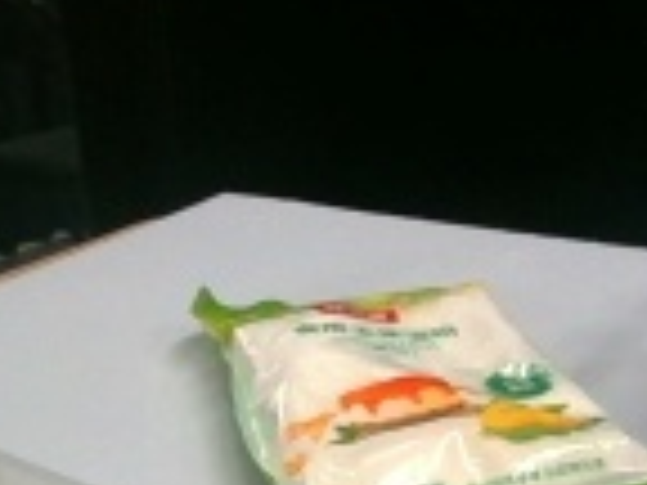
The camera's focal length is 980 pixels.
How far from the surface at x=617, y=451 is the bag at x=438, y=410? Don't use digits. six centimetres
How far from the surface at x=123, y=424 is the surface at x=253, y=357? Don't use digits. six centimetres
How far from the surface at x=83, y=249 is the surface at x=204, y=213? Don't use digits. eleven centimetres
How far from the surface at x=352, y=406 is the surface at x=559, y=334? Don't use digits. seventeen centimetres
Depth estimate for the surface at x=617, y=451, please. Don't use digits. thirty-three centimetres
